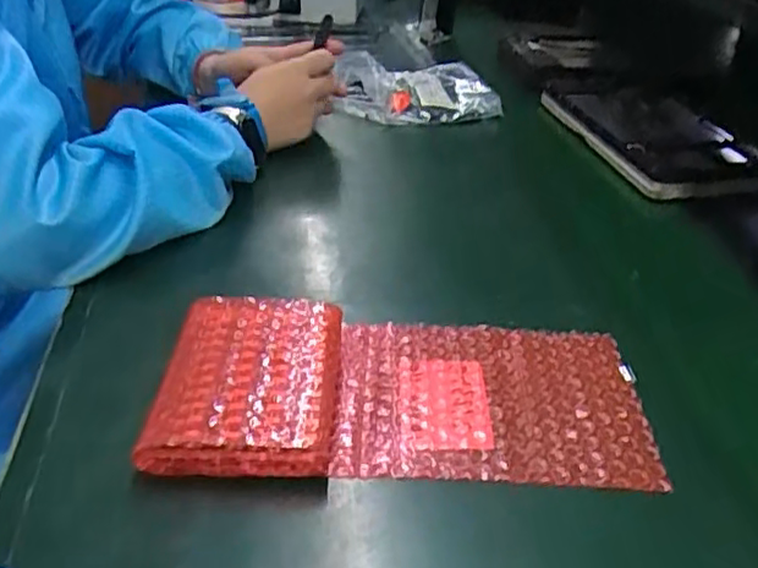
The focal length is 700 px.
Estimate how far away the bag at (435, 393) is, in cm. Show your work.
Opposite edges: (133, 450), (667, 471)
Actual size ≈ 31.0 cm
Size in pixels = √((667 − 133)² + (471 − 450)²) = 534 px
Depth = focal length × actual size ÷ size in pixels = 700 × 31.0 ÷ 534 = 40.6 cm
